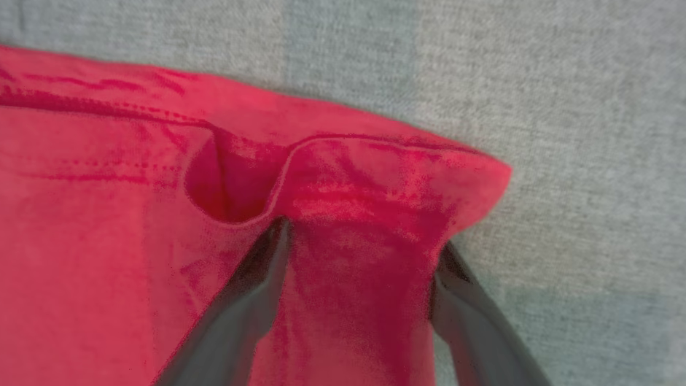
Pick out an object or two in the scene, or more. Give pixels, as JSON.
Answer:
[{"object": "red hem", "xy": [383, 183]}]

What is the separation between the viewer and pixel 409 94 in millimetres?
99

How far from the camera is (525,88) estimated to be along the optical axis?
0.312 ft

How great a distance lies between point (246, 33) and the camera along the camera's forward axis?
0.327ft

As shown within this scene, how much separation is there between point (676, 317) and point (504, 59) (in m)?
0.09

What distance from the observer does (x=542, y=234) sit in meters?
0.10

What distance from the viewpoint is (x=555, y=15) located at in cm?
9.1

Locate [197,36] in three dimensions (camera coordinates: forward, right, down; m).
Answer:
(0.101, -0.042, -0.045)

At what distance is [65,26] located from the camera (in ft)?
0.34

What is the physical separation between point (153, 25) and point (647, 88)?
136 mm

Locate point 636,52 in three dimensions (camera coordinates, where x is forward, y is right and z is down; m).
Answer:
(0.090, 0.075, -0.036)

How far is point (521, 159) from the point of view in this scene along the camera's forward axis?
0.10 m

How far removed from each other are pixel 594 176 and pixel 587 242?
19 millimetres

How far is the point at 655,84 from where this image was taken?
0.296ft

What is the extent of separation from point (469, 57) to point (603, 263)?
0.226ft
